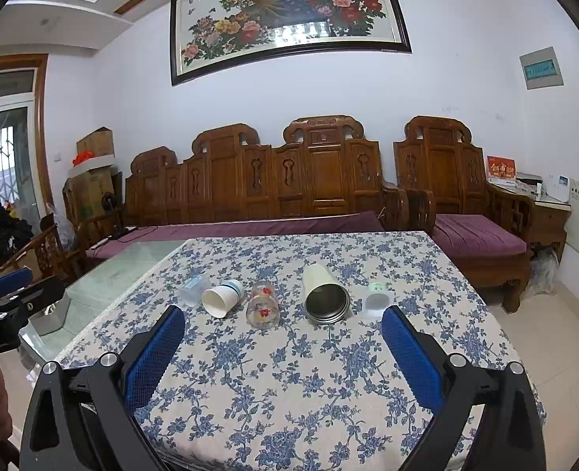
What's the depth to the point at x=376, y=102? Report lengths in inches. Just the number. 54.1
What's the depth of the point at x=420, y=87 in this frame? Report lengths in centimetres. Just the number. 126.4
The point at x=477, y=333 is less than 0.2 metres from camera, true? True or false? false
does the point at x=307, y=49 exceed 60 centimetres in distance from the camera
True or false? true
